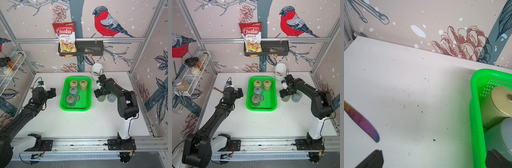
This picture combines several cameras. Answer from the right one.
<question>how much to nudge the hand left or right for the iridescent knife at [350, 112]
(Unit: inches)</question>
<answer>It's 8.1 inches to the left.</answer>
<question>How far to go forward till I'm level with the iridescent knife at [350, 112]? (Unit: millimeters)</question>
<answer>Estimated 158 millimeters.</answer>
